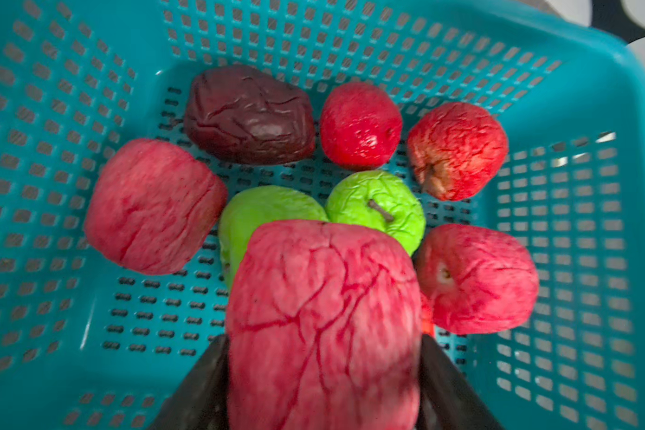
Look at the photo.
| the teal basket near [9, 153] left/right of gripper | left |
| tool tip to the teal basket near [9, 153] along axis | 0.066 m |
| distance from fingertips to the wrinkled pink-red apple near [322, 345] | 0.028 m |
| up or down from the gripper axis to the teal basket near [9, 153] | up |
